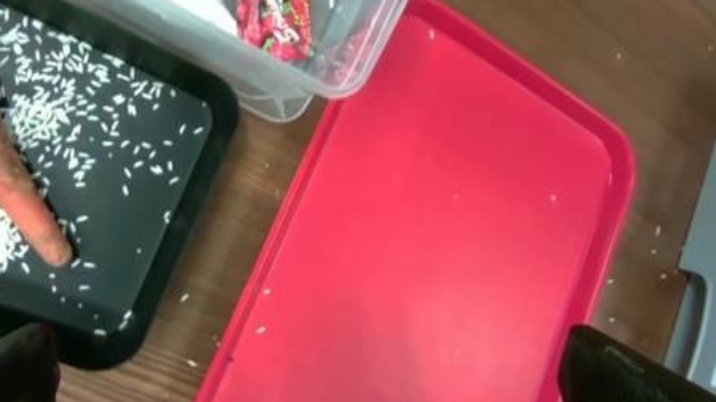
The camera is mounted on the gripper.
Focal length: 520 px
If I'm looking through this camera, how far away is the spot at (336, 53)?
That's 13.7 in.
The spot at (298, 158) further away than the spot at (2, 382)?
Yes.
I want to know how far the spot at (230, 283) is from the camera.
Roughly 14.0 in.
distance camera the spot at (604, 10)
About 19.6 in.
